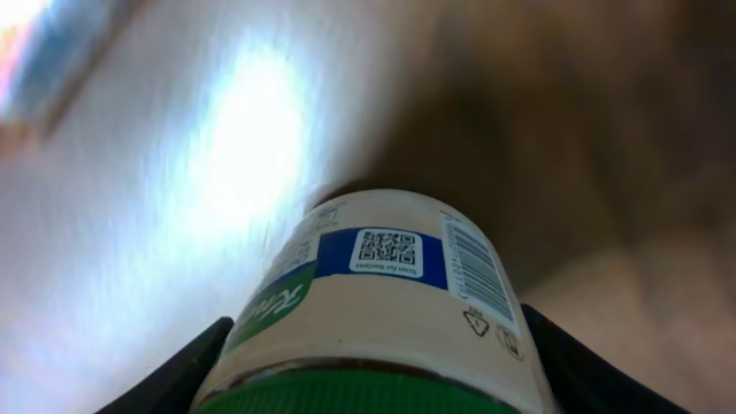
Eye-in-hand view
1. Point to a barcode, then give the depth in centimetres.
(477,270), 7.8 centimeters
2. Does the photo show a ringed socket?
Nope.
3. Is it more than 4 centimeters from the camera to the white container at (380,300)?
Yep.
